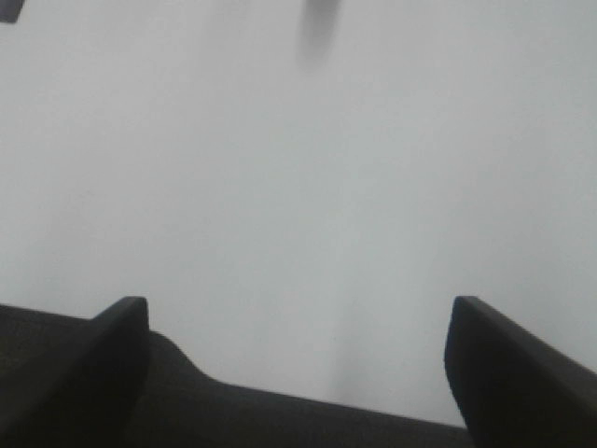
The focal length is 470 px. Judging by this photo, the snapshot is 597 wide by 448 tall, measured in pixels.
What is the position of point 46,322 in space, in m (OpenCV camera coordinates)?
(-0.173, 0.078, 0.323)

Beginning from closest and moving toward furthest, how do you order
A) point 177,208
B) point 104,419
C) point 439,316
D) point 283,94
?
1. point 104,419
2. point 439,316
3. point 177,208
4. point 283,94

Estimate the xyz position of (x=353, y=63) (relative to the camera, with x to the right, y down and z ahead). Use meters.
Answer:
(0.045, -0.121, 0.392)

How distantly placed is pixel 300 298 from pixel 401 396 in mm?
90

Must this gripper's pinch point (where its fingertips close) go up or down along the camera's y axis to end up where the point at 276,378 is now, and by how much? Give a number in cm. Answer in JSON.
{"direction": "down", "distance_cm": 8.1}

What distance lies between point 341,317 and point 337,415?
61mm

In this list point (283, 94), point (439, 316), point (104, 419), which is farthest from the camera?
point (283, 94)

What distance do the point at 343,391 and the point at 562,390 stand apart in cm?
24.6

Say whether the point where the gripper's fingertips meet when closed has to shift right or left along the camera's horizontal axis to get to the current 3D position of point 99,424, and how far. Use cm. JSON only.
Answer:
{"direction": "left", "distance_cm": 3.9}

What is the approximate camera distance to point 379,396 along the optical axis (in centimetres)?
30.4

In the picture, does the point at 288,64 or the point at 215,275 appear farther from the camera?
the point at 288,64

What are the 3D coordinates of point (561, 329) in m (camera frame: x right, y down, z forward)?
(0.175, 0.081, 0.315)

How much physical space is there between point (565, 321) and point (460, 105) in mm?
176

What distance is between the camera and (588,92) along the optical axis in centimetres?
37.7

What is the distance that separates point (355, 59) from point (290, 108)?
0.236ft

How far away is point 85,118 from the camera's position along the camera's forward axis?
1.248 ft

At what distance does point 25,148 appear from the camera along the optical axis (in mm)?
372

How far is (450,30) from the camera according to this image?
401mm

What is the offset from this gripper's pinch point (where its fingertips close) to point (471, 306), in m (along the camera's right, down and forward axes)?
(0.040, -0.008, -0.010)

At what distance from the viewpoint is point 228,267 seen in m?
0.34

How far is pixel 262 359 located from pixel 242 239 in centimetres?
8.5

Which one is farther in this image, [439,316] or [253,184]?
[253,184]

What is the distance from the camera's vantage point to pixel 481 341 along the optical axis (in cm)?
10.2

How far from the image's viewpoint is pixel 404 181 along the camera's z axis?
0.35 m

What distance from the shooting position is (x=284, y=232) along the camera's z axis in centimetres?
34.3

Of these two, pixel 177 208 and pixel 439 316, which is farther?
pixel 177 208

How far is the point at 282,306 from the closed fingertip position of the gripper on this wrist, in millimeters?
208
